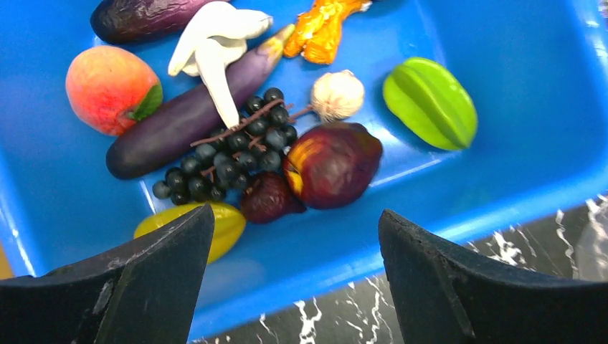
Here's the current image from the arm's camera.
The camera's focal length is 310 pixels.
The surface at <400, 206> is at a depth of 9.7 in.
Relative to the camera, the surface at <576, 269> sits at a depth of 12.4 in.
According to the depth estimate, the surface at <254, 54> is 10.6 in from the camera.
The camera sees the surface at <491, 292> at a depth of 2.4 in.
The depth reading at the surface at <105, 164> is 10.7 in.
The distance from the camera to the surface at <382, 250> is 5.6 in.
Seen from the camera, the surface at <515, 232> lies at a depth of 12.4 in.
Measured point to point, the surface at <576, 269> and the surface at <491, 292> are 14.3 in apart.
